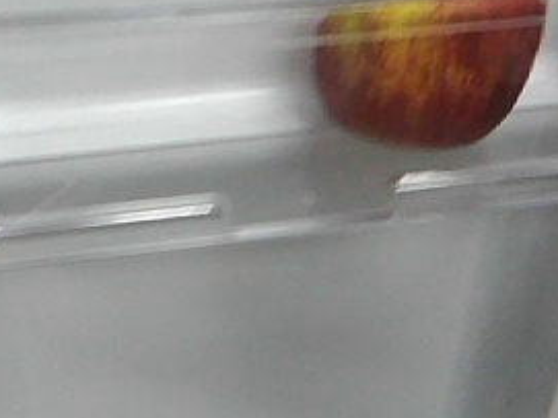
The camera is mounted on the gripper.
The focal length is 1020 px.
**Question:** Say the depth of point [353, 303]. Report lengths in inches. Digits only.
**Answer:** 18.8

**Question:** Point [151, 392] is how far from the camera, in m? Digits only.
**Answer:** 0.474

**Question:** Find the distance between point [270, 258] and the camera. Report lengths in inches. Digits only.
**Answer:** 17.6

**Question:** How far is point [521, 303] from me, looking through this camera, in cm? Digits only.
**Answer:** 50.1

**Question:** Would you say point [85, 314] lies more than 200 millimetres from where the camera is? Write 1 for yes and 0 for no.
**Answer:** 1

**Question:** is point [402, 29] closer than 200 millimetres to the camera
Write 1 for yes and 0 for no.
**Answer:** 0

